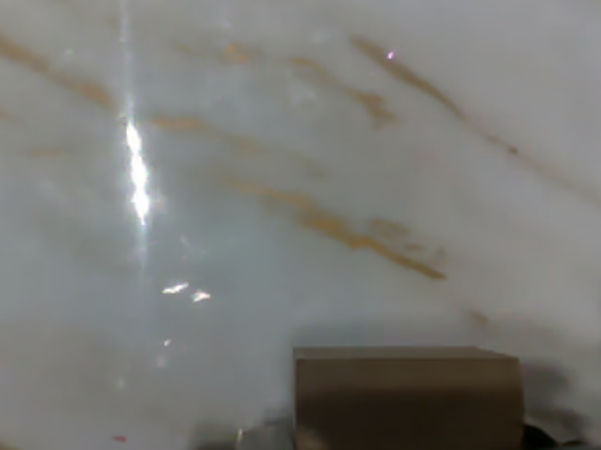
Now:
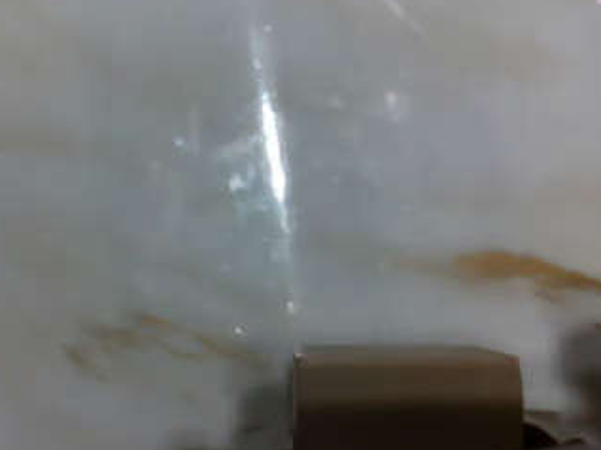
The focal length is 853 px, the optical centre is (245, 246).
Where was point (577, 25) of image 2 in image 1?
out of view
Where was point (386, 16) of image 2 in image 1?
out of view
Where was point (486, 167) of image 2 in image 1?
out of view
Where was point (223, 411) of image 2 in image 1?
out of view
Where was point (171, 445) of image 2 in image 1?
out of view
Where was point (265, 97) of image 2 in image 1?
out of view
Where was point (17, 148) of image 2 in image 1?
out of view
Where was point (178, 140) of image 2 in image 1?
out of view
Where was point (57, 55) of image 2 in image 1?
out of view
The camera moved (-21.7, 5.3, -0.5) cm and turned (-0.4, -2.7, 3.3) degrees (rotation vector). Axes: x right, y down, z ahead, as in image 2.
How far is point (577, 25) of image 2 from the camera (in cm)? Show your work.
Match in image 1: out of view, so can't triangulate
Depth: about 31.4 cm
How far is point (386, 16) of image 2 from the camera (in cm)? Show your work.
Match in image 1: out of view, so can't triangulate
Depth: about 31.6 cm
